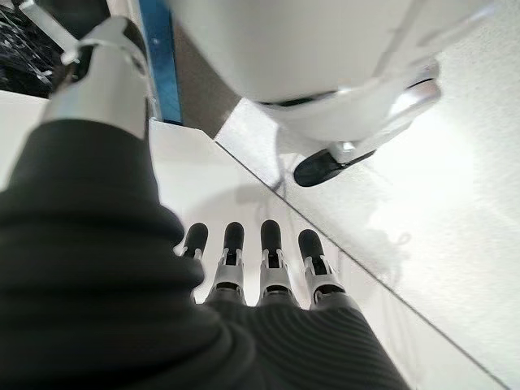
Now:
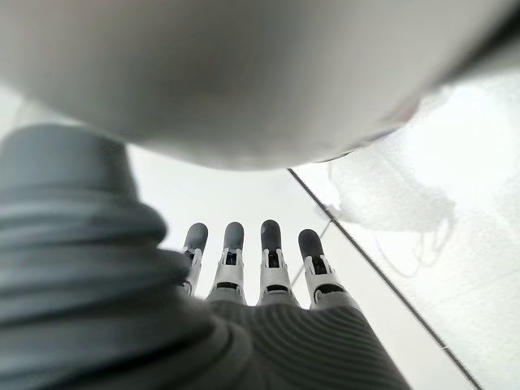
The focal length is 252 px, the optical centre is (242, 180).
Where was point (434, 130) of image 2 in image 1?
[427, 141]
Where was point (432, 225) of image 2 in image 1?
[449, 242]
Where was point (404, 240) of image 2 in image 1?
[422, 264]
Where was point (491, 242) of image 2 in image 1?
[514, 252]
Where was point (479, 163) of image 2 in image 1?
[482, 169]
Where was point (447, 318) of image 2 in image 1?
[489, 348]
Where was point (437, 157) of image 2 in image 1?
[437, 168]
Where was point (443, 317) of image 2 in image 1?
[484, 348]
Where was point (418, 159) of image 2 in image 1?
[417, 173]
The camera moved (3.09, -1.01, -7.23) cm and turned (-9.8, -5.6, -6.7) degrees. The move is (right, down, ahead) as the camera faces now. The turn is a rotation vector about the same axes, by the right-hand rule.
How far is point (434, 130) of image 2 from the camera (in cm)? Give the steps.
Same point in image 1: (427, 141)
Lens distortion: too large to triangulate
Depth ~ 52.1 cm
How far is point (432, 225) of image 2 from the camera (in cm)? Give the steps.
Same point in image 1: (449, 242)
Lens distortion: too large to triangulate
Depth ~ 55.0 cm
